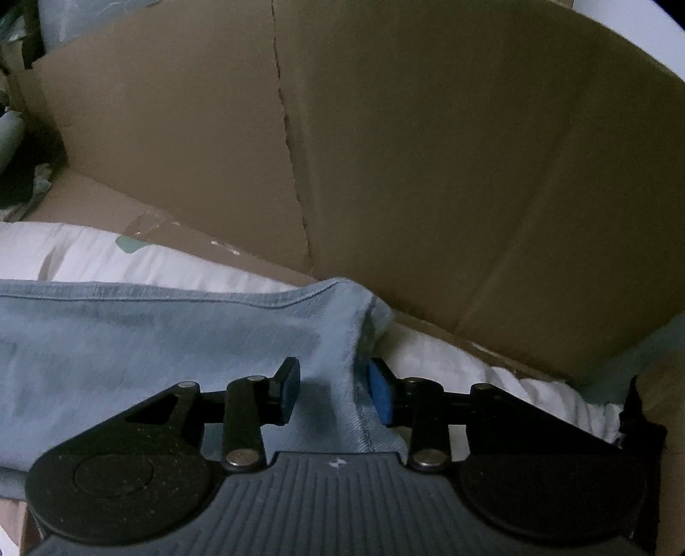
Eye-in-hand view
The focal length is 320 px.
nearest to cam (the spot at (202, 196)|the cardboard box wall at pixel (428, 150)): The cardboard box wall at pixel (428, 150)
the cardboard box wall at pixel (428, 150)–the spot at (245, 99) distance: 0.114 m
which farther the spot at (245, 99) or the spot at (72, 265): The spot at (72, 265)
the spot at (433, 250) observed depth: 0.178 m
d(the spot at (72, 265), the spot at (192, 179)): 0.146 m
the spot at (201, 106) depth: 0.181 m
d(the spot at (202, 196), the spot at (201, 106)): 0.089 m
